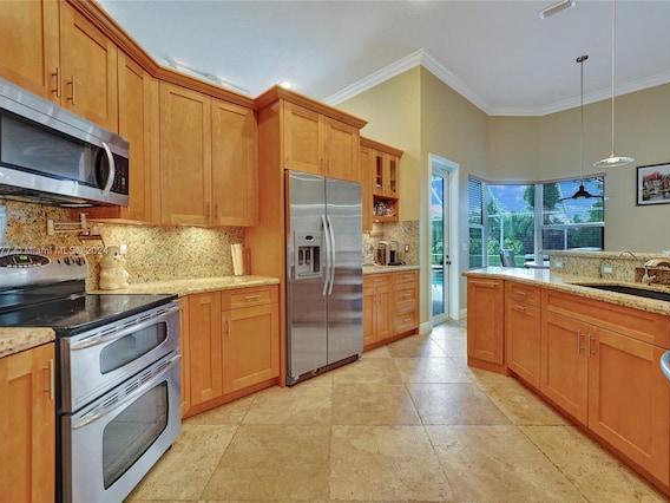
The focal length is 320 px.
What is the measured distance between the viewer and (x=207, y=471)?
1.72m

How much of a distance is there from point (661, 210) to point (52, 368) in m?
6.73

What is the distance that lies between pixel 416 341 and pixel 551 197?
12.8ft

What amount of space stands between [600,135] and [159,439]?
6.86 m

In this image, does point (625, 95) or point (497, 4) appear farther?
point (625, 95)

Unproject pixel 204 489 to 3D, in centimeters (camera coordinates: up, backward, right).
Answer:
(-120, -159, -66)

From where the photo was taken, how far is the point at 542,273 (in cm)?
288

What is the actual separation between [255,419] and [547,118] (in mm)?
6444

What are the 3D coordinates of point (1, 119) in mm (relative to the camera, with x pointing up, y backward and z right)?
(521, -1248, -1320)

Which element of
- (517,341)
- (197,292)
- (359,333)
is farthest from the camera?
(359,333)

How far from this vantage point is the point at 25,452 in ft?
3.58

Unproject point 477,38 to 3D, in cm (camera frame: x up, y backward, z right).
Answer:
(245, -362, 163)

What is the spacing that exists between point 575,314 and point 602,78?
15.0ft

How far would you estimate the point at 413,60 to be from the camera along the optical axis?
4000 mm

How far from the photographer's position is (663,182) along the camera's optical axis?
4.51 m

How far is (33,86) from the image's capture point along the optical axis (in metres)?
1.46

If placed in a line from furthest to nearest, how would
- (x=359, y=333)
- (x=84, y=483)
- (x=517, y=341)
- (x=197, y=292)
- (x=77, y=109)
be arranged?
(x=359, y=333) → (x=517, y=341) → (x=197, y=292) → (x=77, y=109) → (x=84, y=483)

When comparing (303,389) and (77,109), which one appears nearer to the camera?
(77,109)

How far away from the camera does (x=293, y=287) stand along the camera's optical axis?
270 centimetres

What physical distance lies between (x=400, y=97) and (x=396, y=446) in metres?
4.05

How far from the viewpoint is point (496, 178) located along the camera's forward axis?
561 centimetres

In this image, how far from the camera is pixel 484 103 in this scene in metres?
5.31

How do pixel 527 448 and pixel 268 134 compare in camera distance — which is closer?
pixel 527 448
